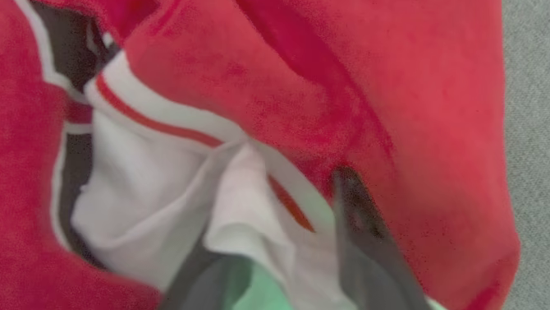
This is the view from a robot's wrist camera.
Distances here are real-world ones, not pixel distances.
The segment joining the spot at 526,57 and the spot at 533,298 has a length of 10 centimeters.
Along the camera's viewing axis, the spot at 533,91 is 17 centimeters out.
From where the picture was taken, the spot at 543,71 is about 17 centimeters away.
